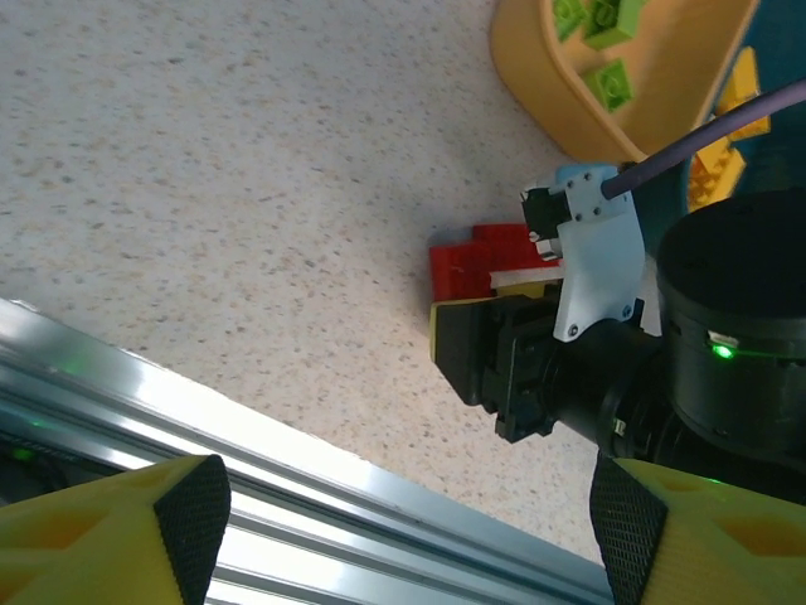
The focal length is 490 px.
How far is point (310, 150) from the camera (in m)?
0.28
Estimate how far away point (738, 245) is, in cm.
13.7
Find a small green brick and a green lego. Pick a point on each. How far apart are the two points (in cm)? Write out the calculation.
Small green brick: pixel (608, 82), depth ≈ 35.0 cm
Green lego: pixel (620, 19), depth ≈ 33.6 cm
Difference across the image ≈ 3.8 cm
Depth difference = 35.0 − 33.6 = 1.4 cm
Total distance = √(difference across the image² + depth difference²) = √(3.8² + 1.4²) = 4.0 cm
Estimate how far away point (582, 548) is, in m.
0.42
